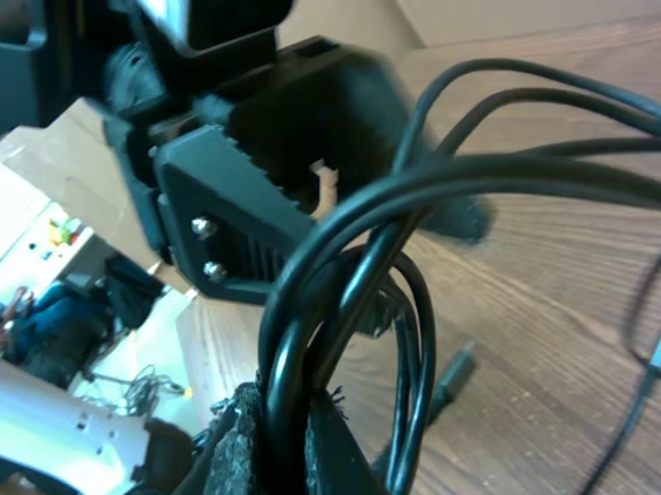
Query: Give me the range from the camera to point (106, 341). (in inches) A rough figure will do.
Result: Around 138 inches.
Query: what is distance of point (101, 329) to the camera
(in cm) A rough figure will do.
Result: Around 343 centimetres.
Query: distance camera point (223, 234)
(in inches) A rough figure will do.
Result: Around 6 inches.
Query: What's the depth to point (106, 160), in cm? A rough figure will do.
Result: Around 84 centimetres.
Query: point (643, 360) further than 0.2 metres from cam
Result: Yes.
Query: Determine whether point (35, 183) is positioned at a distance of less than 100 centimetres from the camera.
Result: Yes.
